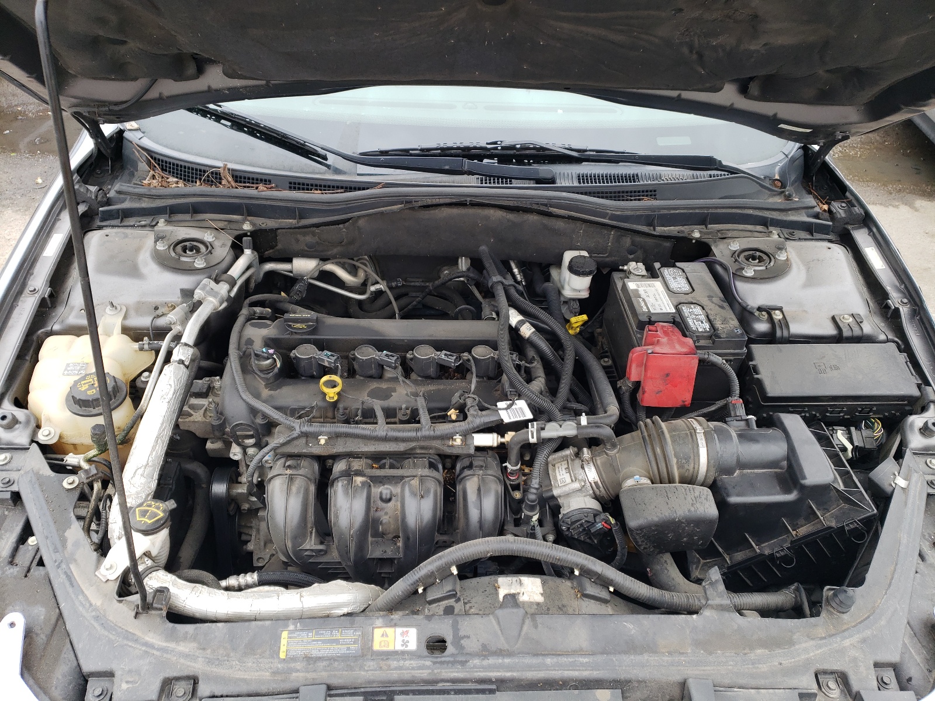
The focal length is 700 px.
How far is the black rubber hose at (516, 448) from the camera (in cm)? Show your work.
Edges: (526, 428), (509, 468)
True span: about 6.4 cm
Apparent span = sqrt((526 - 509)^2 + (468 - 428)^2) = 43 px
Depth = focal length * true span / apparent span = 700 * 6.4 / 43 = 104.2 cm
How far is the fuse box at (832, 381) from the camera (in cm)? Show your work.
Edges: (744, 384), (919, 381)
True span: about 29.8 cm
Apparent span = sqrt((919 - 744)^2 + (384 - 381)^2) = 175 px
Depth = focal length * true span / apparent span = 700 * 29.8 / 175 = 119.2 cm
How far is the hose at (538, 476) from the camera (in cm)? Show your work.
Edges: (552, 438), (523, 524)
True span: about 13.5 cm
Apparent span = sqrt((552 - 523)^2 + (524 - 438)^2) = 91 px
Depth = focal length * true span / apparent span = 700 * 13.5 / 91 = 103.8 cm
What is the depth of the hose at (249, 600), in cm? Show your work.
Edges: (144, 583), (378, 597)
True span: about 29.3 cm
Apparent span = sqrt((378 - 144)^2 + (597 - 583)^2) = 234 px
Depth = focal length * true span / apparent span = 700 * 29.3 / 234 = 87.6 cm
